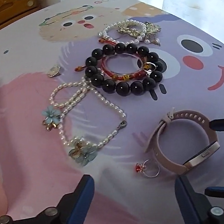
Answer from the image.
<question>What distance is the red stone at column 149, row 170 from the camera at? Give it in millimetres. A rough figure will do.</question>
<answer>143 millimeters</answer>
<question>For the pale pink smartwatch at column 184, row 141 and the small round brooch at column 55, row 71, whose distance to the camera is larger?</question>
<answer>the small round brooch</answer>
<question>Could you check which is nearer to the camera, point column 84, row 10 or point column 35, row 157?</question>
<answer>point column 35, row 157</answer>
<question>Which has the lower depth value, point column 131, row 185 or point column 214, row 47?</question>
<answer>point column 131, row 185</answer>
<question>Distance of point column 62, row 177 from the lens? Give it in millimetres. A rough figure will do.</question>
<answer>141 millimeters</answer>
